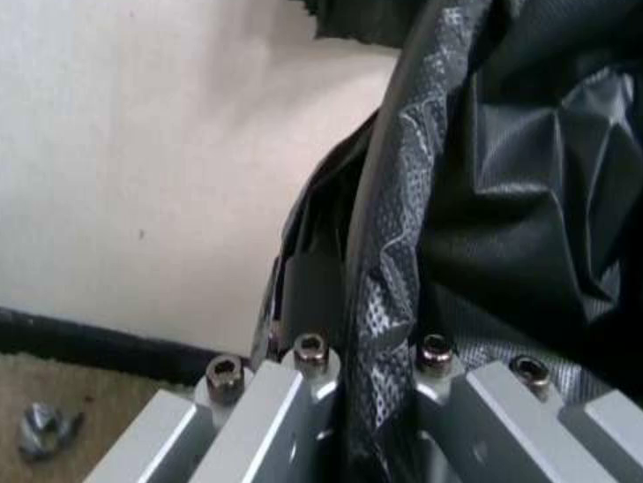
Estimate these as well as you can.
In terms of distance to the camera, between point (81, 352) and point (493, 374) the larger belongs to point (81, 352).
From the lens, point (349, 452) is about 9.7 centimetres away.
Comparing how far point (380, 360) and point (25, 372) are from the camera, the nearer is point (380, 360).
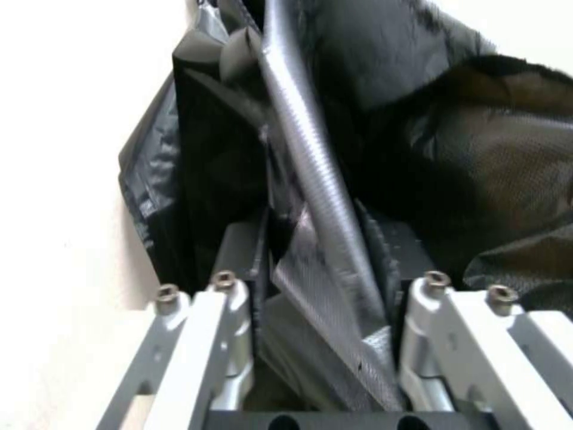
From the lens, point (58, 101) is about 22.5 centimetres away.
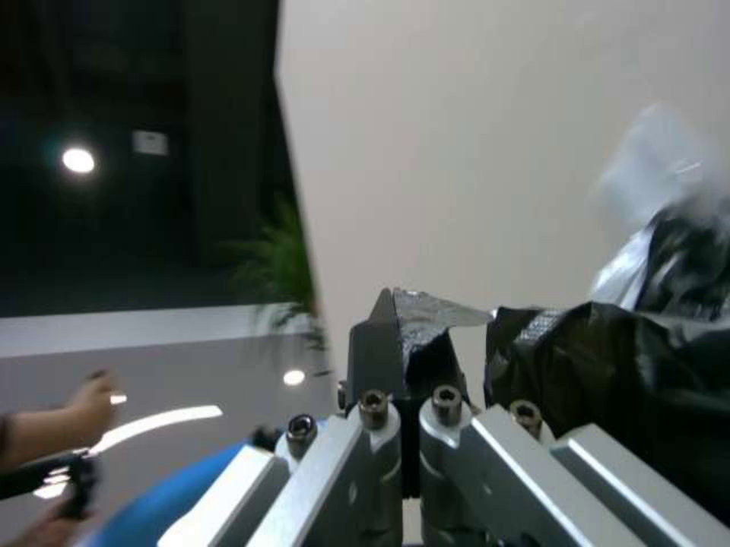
From the lens, point (661, 230) is about 17.0 centimetres away.
